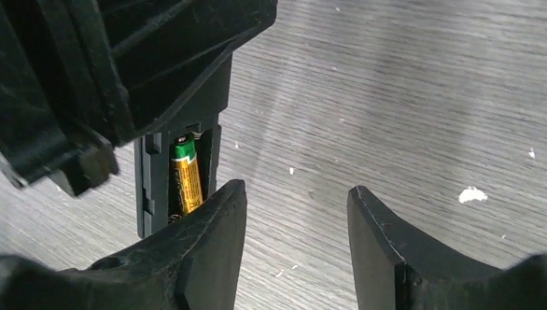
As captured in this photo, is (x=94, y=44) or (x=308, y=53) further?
(x=308, y=53)

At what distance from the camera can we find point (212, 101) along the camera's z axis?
155 millimetres

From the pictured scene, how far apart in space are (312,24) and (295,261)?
4.58 inches

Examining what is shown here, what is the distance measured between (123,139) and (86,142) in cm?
1.6

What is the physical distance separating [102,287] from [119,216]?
244mm

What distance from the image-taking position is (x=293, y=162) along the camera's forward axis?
19.8cm

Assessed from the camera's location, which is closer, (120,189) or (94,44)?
(94,44)

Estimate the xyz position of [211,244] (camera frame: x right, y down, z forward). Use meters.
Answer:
(-0.014, 0.021, 0.097)

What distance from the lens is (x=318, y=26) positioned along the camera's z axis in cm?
18.2

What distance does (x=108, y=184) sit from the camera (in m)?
0.28

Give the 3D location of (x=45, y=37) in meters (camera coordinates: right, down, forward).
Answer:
(-0.040, -0.021, 0.074)

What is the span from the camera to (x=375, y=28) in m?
0.17

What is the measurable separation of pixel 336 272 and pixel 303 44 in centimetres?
11.0

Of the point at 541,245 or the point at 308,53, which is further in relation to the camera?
the point at 308,53

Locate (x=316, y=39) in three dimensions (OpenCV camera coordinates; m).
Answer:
(0.020, -0.053, 0.183)

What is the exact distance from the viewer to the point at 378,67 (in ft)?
0.56

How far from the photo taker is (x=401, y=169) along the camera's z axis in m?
0.17

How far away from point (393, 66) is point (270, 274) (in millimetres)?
123

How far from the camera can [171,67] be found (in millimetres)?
117

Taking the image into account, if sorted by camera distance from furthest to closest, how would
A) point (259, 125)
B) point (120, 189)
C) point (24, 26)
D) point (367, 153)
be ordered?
point (120, 189), point (259, 125), point (367, 153), point (24, 26)

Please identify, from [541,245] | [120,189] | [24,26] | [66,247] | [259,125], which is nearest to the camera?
[24,26]

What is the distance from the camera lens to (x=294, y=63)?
191 mm

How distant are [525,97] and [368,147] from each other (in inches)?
2.55
